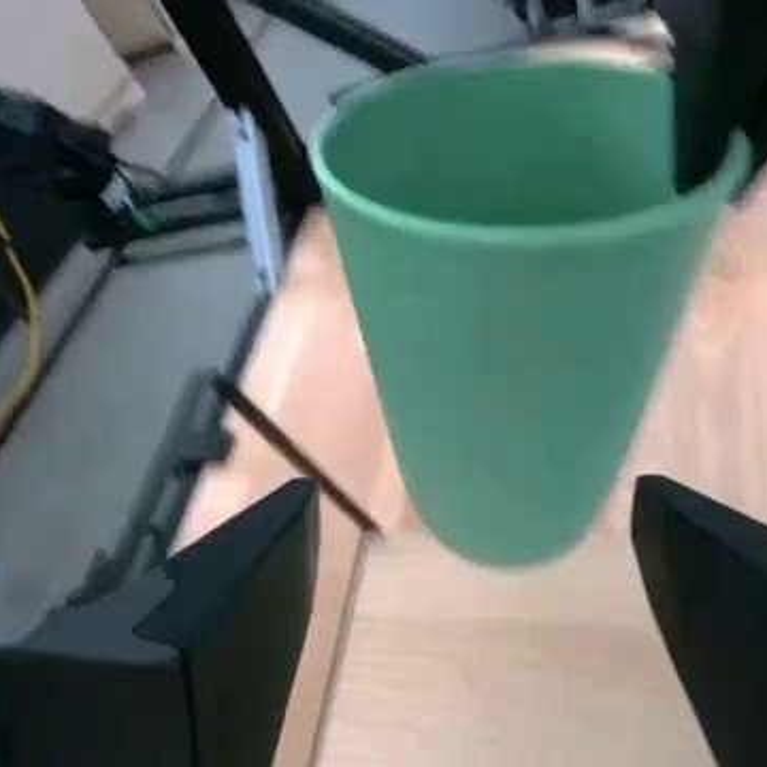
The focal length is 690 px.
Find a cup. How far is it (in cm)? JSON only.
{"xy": [510, 299], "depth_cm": 11.9}
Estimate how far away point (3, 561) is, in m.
1.80
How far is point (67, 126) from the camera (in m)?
0.67
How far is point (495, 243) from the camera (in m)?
0.11
